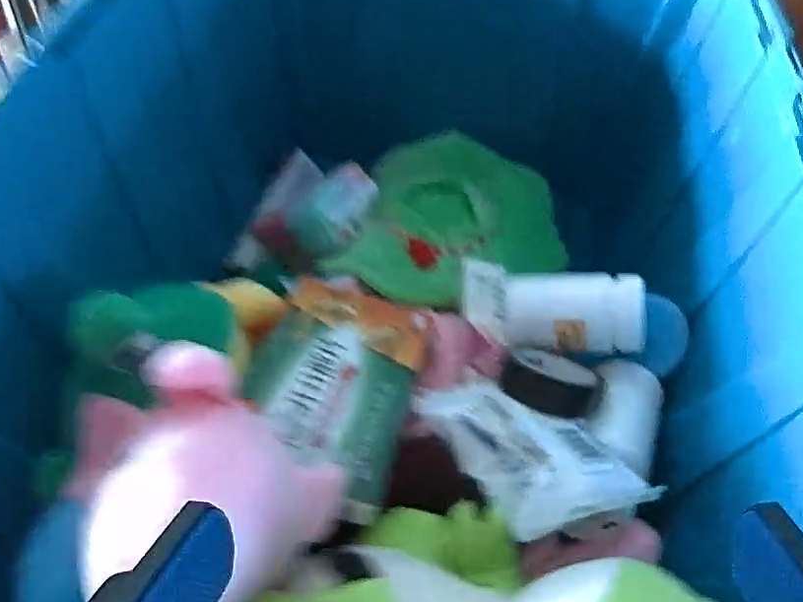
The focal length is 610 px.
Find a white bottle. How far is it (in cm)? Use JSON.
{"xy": [569, 312], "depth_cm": 33.4}
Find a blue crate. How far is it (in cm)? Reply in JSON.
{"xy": [339, 24], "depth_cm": 45.7}
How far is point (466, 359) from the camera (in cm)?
35.7
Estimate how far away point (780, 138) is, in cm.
28.4
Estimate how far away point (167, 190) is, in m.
0.360
